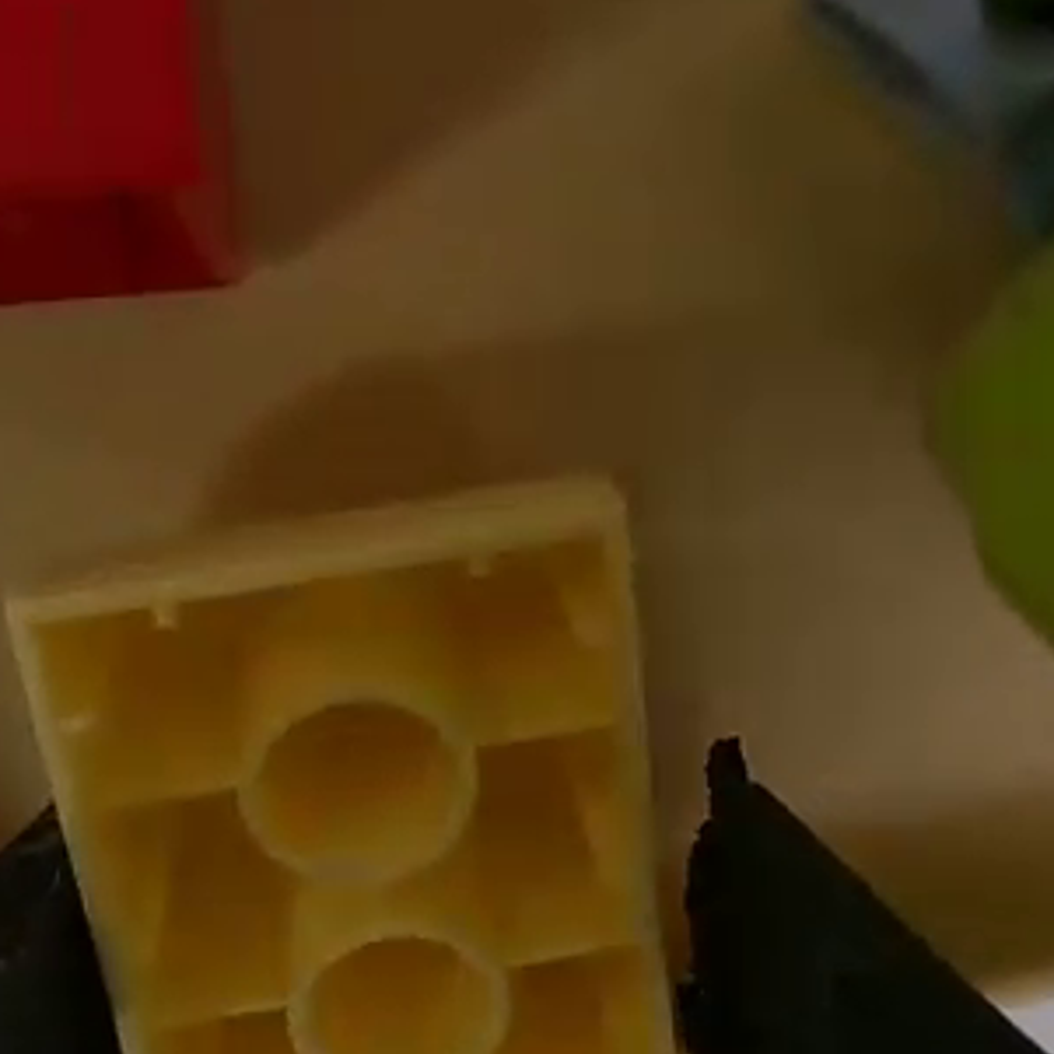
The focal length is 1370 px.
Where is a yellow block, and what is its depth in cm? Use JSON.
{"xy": [162, 915], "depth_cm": 8.0}
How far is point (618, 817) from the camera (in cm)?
7.8
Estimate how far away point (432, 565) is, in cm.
7.8
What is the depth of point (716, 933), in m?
0.087
